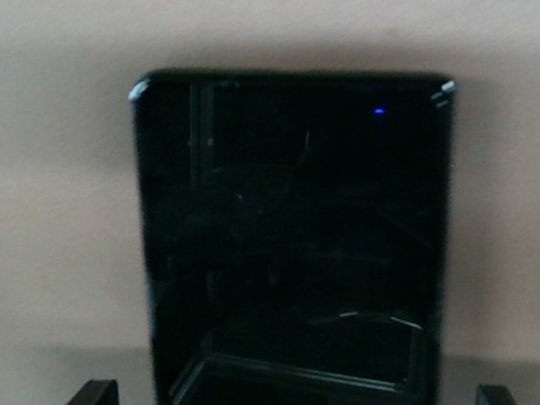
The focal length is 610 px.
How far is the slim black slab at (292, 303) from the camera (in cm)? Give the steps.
True span ≈ 6.9 cm
Opposite edges: (149, 303), (442, 303)
Apparent span = 442 − 149 = 293 px
Distance = focal length × true span / apparent span = 610 × 6.9 / 293 = 14.4 cm
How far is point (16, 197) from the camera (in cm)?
15.0
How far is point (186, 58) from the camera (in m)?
0.137
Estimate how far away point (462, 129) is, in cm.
13.7
